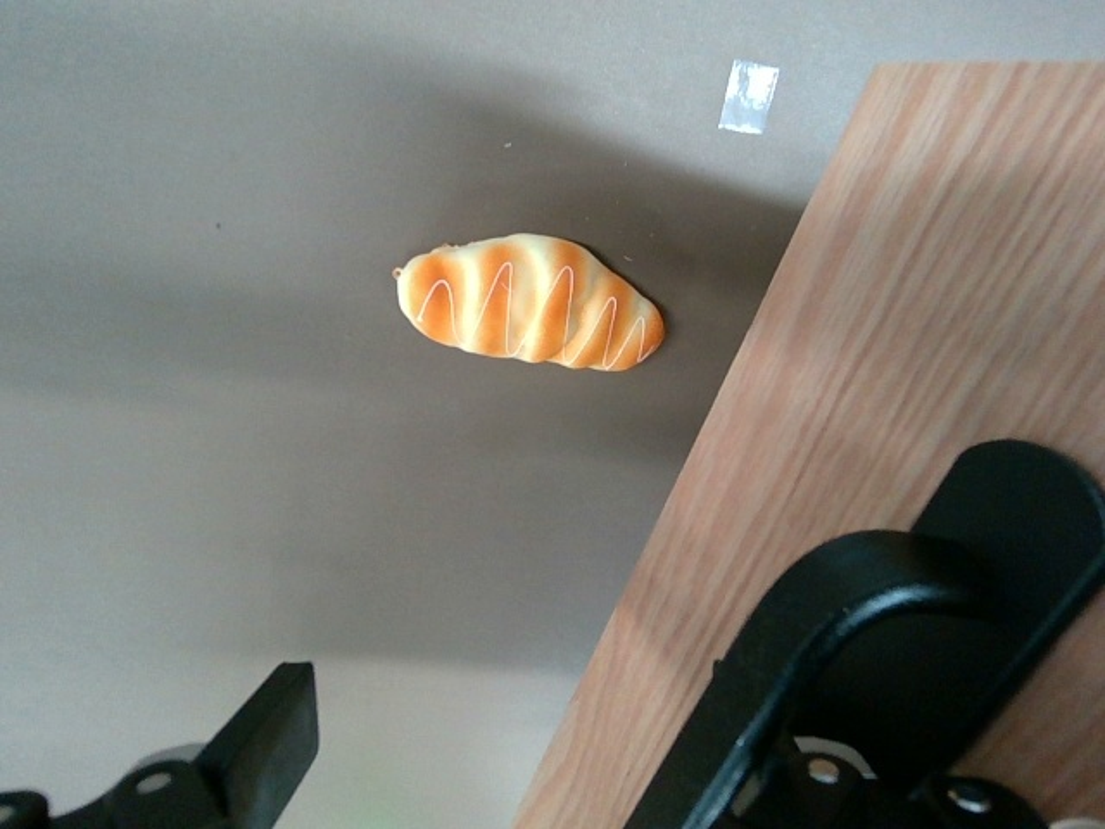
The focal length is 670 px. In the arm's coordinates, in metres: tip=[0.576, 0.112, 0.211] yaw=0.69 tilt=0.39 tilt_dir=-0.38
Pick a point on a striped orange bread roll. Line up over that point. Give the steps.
Striped orange bread roll: at (527, 297)
Going straight down, the gripper lands at: (453, 351)
Offset right in the image ~ 0.036 m
Offset up in the image ~ 0.026 m
Image right, in the arm's axes = (cos(yaw), sin(yaw)) = (cos(0.69), sin(0.69)) = (0.771, 0.637)
Image up, in the arm's axes = (-sin(yaw), cos(yaw)) = (-0.637, 0.771)
Move = offset right * image right + offset up * image up = 0.036 * (0.771, 0.637) + 0.026 * (-0.637, 0.771) = (0.011, 0.043) m
Target = tip + move = (0.576, 0.112) + (0.011, 0.043) = (0.587, 0.155) m
Distance to move = sqrt(0.011**2 + 0.043**2) = 0.044 m
Lined up already (within 0.02 m)? 0.044 >= 0.02, so no
